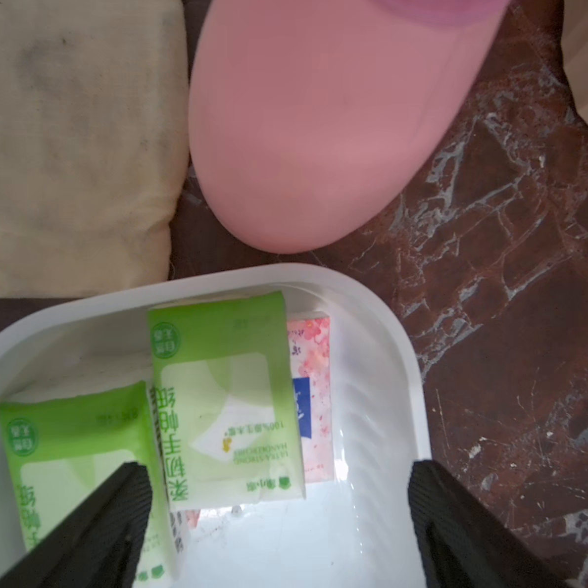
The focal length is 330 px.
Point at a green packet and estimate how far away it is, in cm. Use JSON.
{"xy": [222, 397], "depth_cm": 12.0}
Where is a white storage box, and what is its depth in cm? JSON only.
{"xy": [338, 537], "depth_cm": 19.2}
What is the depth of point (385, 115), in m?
0.063
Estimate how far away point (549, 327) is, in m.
0.205
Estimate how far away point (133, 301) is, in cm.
10.8
